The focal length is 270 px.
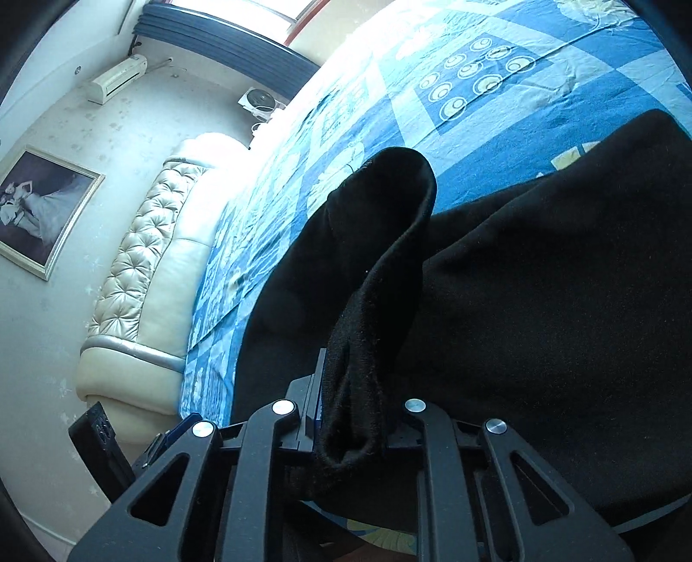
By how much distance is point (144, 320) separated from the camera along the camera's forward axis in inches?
37.51

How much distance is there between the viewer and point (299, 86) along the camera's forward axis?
2283 millimetres

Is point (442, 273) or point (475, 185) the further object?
point (475, 185)

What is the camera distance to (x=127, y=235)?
108.3 cm

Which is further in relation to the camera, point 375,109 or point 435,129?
point 375,109

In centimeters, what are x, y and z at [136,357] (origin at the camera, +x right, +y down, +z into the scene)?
(-94.6, 30.2, 86.4)

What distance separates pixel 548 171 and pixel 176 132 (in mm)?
2636

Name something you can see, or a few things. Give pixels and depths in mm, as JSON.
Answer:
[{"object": "pants", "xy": [541, 324], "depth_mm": 92}]

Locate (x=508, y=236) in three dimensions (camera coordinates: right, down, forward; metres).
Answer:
(0.073, -0.024, 0.105)

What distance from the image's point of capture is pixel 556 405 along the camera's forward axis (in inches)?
3.09

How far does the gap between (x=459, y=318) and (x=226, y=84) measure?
345.6cm

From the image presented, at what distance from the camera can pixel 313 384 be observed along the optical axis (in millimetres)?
95

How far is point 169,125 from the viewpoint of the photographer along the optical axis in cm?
162.5

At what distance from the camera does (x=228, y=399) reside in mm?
422

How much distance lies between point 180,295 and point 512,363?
1338mm

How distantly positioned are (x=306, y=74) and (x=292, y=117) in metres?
2.066

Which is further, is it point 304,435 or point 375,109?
point 375,109

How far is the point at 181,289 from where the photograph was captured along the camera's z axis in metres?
1.109
